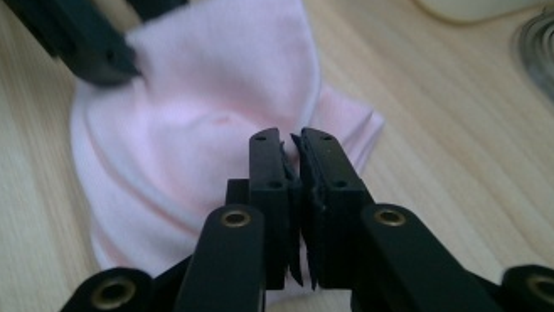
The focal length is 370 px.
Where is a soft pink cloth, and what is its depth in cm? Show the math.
Pixel: (228, 85)
Opposite edges: (83, 184), (317, 63)
Size in the image = sqrt((317 - 83)^2 + (184 - 63)^2) = 263 px
Real size: about 7.7 cm
Depth = focal length * real size / size in the image = 370 * 7.7 / 263 = 10.8 cm
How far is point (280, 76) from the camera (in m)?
0.105
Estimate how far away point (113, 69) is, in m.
0.115
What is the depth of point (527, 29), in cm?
18.2
